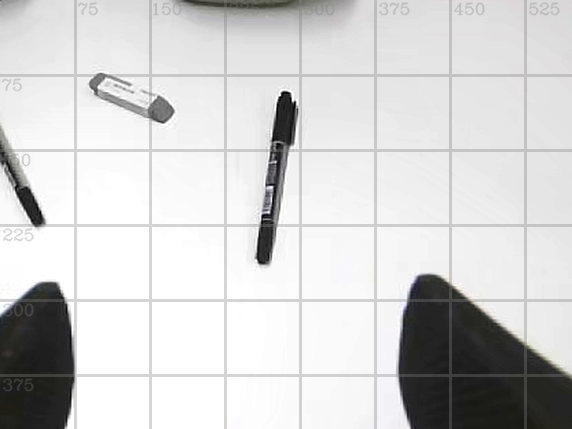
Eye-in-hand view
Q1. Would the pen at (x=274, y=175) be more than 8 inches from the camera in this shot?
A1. Yes.

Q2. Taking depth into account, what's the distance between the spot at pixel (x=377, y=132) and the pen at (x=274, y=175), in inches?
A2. Approx. 3.3 inches.

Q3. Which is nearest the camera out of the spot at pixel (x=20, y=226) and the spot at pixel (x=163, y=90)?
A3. The spot at pixel (x=20, y=226).

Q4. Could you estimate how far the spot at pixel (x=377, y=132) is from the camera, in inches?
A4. Approx. 18.2 inches.

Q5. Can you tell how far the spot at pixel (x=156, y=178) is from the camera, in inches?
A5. Approx. 17.2 inches.

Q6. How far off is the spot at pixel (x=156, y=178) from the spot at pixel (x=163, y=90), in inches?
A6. Approx. 3.3 inches.

